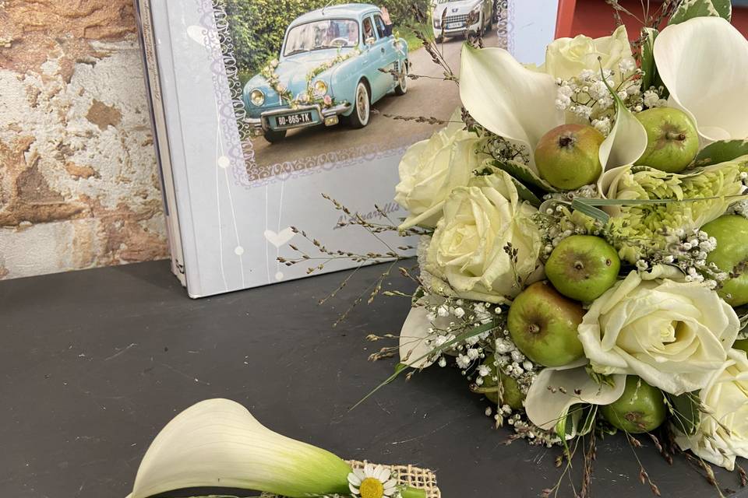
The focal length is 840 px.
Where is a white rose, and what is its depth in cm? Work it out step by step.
Location: (660, 332)
Edge pixels: (579, 326), (735, 337)
Span in the image = √((735 − 579)² + (337 − 326)²) = 156 px
True span ≈ 7.5 cm
Depth = focal length × true span / span in the image = 840 × 7.5 / 156 = 40.4 cm
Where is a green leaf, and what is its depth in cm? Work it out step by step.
Location: (431, 352)
Edge pixels: (348, 410), (492, 321)
Span in the image = √((492 − 348)² + (410 − 321)²) = 169 px
True span ≈ 9.0 cm
Depth = focal length × true span / span in the image = 840 × 9.0 / 169 = 44.7 cm
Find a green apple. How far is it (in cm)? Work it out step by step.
Location: (546, 325)
Edge pixels: (524, 289), (568, 362)
Span in the image = √((568 − 524)² + (362 − 289)²) = 85 px
True span ≈ 4.3 cm
Depth = focal length × true span / span in the image = 840 × 4.3 / 85 = 42.5 cm
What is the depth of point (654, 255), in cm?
41.9
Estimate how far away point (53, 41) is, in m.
0.583
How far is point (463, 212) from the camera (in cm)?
44.5
